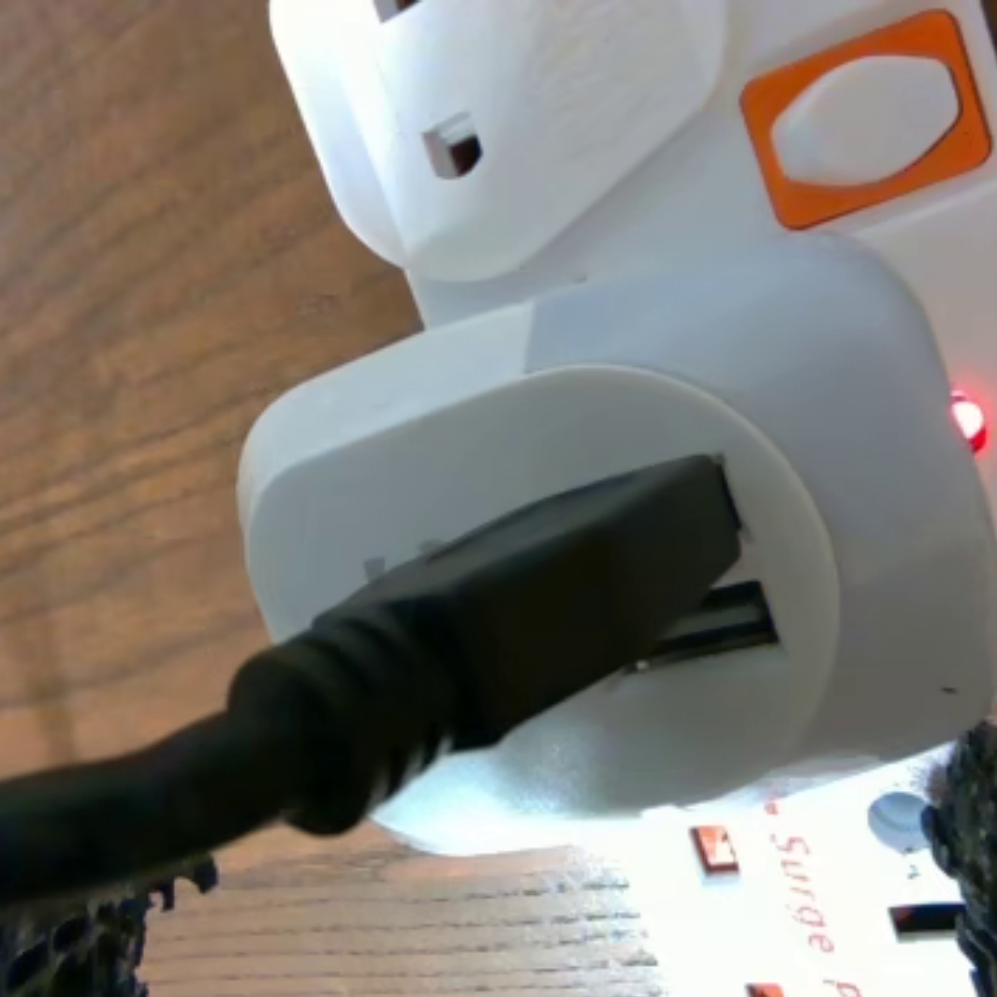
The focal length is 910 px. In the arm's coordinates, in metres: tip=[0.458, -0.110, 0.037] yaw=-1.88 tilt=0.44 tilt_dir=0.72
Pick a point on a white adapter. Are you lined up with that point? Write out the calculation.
White adapter: at (754, 360)
Spot straight below the gripper: (508, 835)
Error right in the picture ≈ 0.023 m
Error up in the picture ≈ 0.049 m
Picture right, in the arm's axes = (cos(yaw), sin(yaw)) = (cos(-1.88), sin(-1.88)) = (-0.304, -0.953)
Picture up, in the arm's axes = (-sin(yaw), cos(yaw)) = (0.953, -0.304)
Move = error right · picture right + error up · picture up = 0.023 · (-0.304, -0.953) + 0.049 · (0.953, -0.304) = (0.040, -0.037) m
Target = tip + move = (0.458, -0.110) + (0.040, -0.037) = (0.498, -0.147) m
Length of the move = √(0.040² + (-0.037)²) = 0.054 m
Lined up (within 0.02 m)? 0.054 ≥ 0.02, so no
